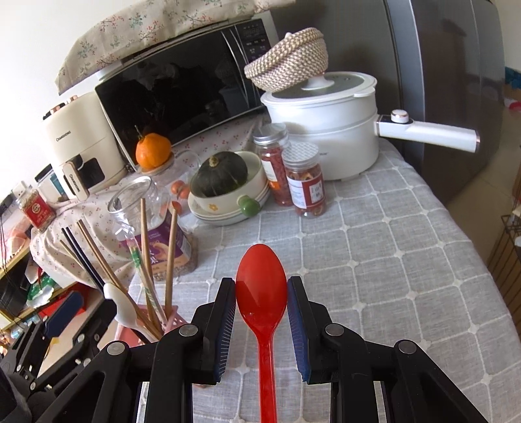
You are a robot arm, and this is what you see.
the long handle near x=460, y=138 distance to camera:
30 centimeters
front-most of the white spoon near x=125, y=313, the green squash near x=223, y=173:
the white spoon
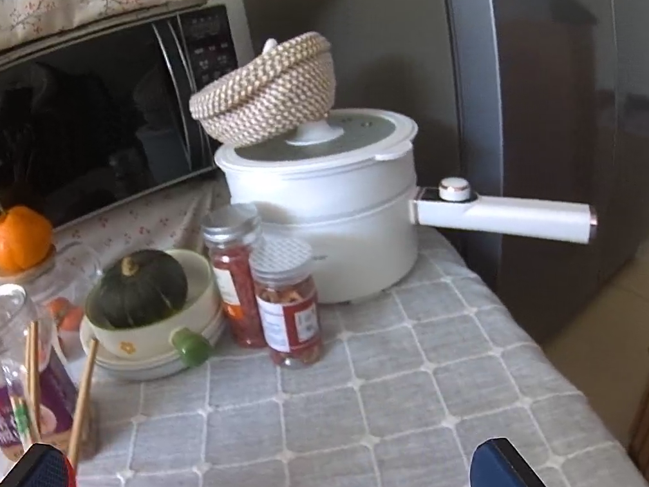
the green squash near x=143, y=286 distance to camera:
48 centimeters
